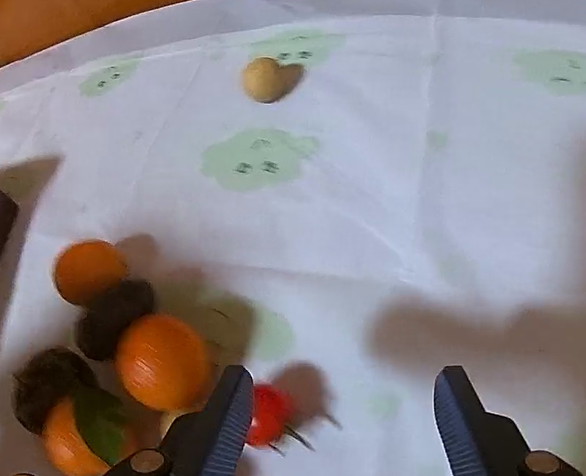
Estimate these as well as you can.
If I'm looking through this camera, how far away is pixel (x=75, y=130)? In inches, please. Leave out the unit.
12.5
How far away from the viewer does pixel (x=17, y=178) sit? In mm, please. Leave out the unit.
315
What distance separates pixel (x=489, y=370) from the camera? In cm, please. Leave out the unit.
15.6
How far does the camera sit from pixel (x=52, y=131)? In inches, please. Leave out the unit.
13.0
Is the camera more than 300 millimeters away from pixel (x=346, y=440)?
No
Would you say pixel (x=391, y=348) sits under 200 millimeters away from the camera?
Yes
